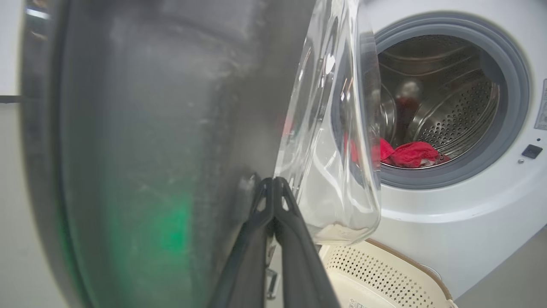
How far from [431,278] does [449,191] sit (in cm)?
22.8

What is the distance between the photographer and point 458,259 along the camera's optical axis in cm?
45.2

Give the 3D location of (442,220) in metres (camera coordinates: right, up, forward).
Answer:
(0.371, -0.123, 0.445)

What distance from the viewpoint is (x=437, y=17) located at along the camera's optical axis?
0.337m

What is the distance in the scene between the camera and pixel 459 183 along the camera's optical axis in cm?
40.3

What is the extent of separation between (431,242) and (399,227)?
0.072 metres

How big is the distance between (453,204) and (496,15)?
341 millimetres

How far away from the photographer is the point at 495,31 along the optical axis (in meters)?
0.301

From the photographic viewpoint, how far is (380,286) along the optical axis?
1.856ft

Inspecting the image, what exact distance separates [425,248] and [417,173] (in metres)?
0.187

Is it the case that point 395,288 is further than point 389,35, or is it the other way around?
point 395,288

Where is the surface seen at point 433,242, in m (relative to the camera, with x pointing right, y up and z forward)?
(0.374, -0.181, 0.473)

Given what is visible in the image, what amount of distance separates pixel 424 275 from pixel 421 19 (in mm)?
557

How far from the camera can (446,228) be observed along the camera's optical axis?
445 mm

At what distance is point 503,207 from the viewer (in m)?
0.366

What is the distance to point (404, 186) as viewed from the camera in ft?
1.579

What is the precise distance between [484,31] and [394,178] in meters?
0.308

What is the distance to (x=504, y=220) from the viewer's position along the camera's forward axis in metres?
0.372

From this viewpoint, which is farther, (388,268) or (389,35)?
(388,268)

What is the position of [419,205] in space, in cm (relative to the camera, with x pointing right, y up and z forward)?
(33.8, -9.5, 47.3)
